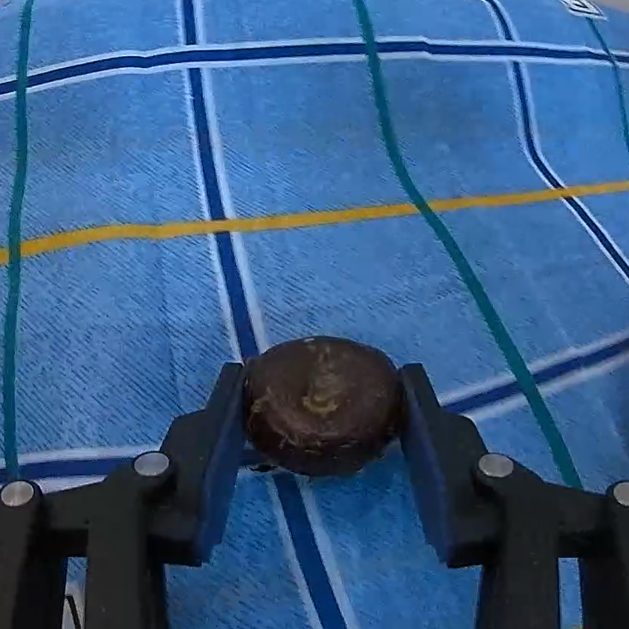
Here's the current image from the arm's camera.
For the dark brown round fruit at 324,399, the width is 3.6 cm.
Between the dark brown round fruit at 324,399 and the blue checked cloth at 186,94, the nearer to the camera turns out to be the dark brown round fruit.
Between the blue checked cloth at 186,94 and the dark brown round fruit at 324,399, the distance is 13.2 cm.
